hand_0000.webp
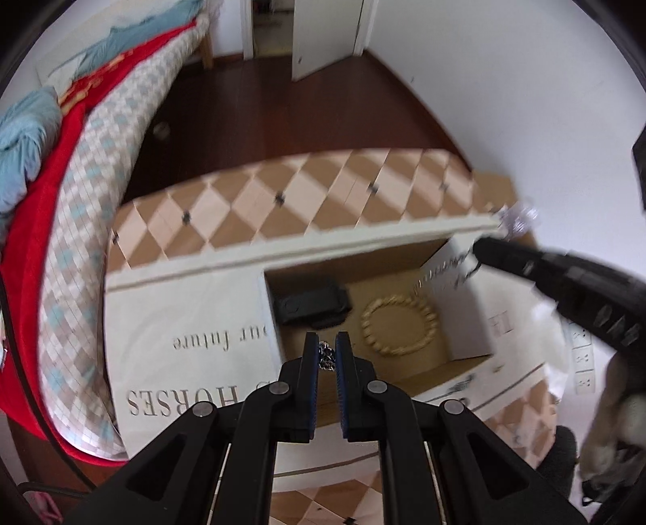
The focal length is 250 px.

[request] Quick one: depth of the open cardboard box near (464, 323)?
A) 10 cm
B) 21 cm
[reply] B) 21 cm
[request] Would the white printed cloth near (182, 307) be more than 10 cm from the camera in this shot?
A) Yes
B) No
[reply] A) Yes
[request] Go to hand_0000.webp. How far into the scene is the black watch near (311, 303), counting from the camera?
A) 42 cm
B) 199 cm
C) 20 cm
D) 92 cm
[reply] C) 20 cm
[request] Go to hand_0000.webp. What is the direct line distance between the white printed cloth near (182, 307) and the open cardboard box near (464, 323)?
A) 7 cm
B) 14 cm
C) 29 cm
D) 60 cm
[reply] C) 29 cm
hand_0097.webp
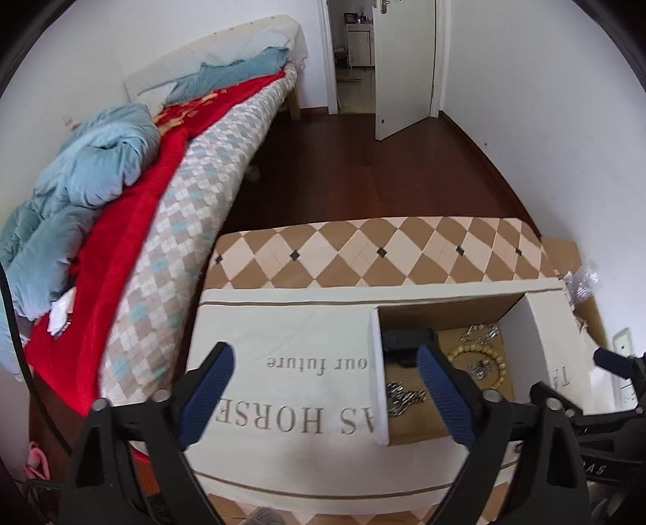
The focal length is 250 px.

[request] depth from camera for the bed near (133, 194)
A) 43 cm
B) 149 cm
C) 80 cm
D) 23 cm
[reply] A) 43 cm
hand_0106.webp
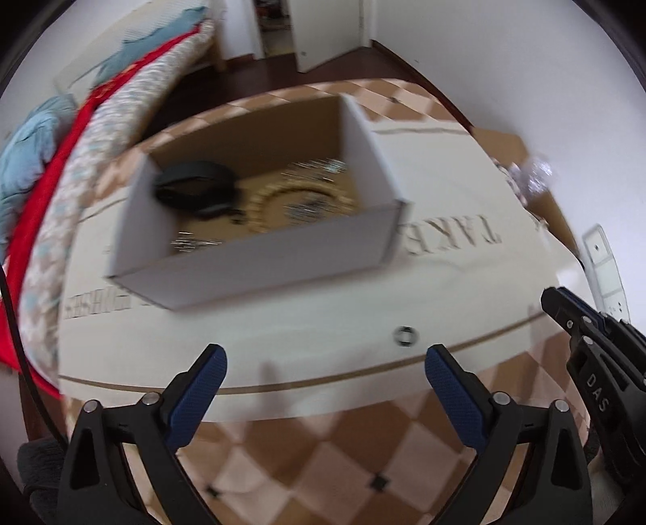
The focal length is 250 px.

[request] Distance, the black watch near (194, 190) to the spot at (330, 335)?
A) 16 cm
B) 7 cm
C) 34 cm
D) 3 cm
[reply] A) 16 cm
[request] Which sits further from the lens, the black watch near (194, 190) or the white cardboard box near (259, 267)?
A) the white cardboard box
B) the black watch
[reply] B) the black watch
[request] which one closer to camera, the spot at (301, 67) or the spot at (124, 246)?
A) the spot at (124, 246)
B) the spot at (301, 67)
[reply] A) the spot at (124, 246)
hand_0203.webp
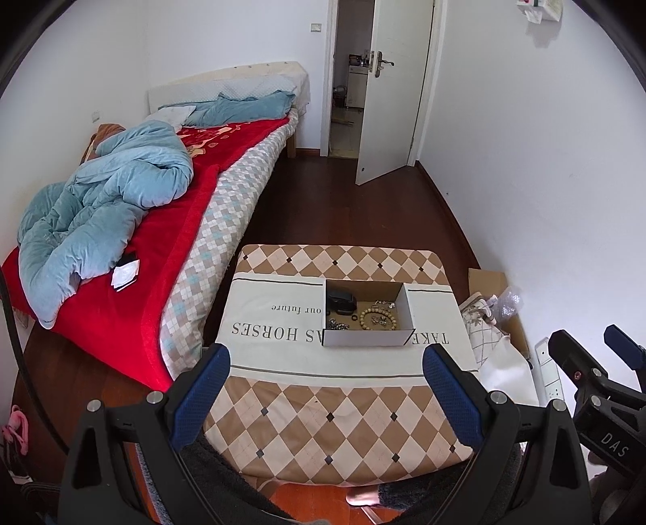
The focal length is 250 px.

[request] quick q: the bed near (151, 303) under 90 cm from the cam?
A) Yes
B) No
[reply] A) Yes
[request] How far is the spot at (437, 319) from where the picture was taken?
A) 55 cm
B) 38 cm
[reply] A) 55 cm
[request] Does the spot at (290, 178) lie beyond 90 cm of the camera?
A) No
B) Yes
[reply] B) Yes
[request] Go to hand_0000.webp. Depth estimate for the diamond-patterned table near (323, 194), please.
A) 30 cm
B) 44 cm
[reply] A) 30 cm
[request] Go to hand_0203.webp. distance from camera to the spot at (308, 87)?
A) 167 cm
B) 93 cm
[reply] A) 167 cm
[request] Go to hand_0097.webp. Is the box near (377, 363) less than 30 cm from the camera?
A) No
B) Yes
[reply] B) Yes
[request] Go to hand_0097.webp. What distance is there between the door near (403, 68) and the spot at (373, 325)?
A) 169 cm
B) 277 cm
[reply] A) 169 cm
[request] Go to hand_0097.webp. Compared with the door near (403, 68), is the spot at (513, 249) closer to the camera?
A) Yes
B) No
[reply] A) Yes
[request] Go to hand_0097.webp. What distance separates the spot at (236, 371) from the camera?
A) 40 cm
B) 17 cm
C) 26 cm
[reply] C) 26 cm
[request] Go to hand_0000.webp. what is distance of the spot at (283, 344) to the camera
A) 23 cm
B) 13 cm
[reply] A) 23 cm
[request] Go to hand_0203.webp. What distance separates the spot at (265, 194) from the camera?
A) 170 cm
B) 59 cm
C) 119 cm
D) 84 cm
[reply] A) 170 cm
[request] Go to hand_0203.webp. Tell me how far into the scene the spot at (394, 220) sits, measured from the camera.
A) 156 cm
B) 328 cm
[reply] A) 156 cm
